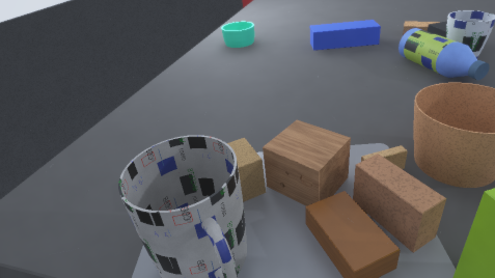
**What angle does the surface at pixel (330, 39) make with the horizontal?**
90 deg.

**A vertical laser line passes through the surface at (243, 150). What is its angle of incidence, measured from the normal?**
0 deg.

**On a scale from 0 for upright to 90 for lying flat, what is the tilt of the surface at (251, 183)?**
0 deg.

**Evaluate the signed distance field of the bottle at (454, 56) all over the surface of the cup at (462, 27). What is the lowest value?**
1.0 cm.

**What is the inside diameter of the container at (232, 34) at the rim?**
7.6 cm.

